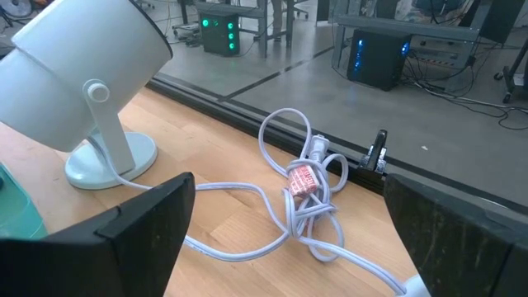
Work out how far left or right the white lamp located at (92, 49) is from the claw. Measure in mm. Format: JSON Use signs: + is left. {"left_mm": 165}
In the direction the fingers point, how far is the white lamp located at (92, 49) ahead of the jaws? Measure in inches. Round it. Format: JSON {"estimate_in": 6}
